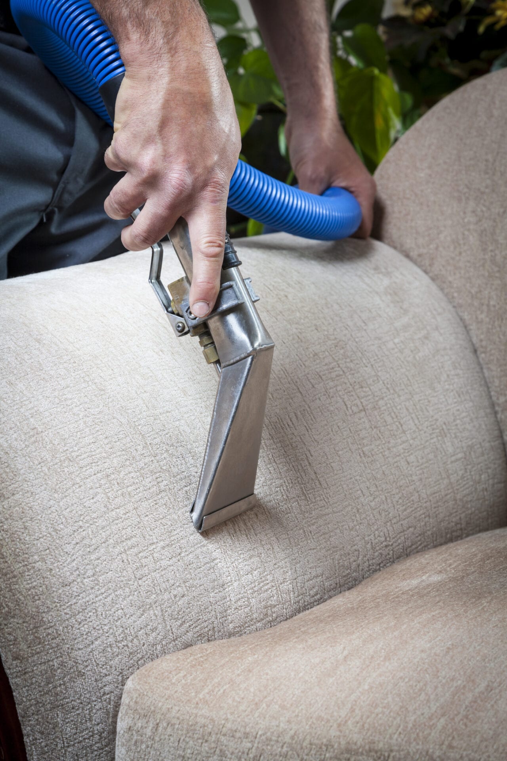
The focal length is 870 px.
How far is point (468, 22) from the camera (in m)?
1.492
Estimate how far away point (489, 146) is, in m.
0.826
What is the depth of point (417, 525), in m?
0.703
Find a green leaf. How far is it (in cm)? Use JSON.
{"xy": [370, 111], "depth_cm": 117.0}
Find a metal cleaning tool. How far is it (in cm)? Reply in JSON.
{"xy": [235, 379], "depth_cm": 58.2}
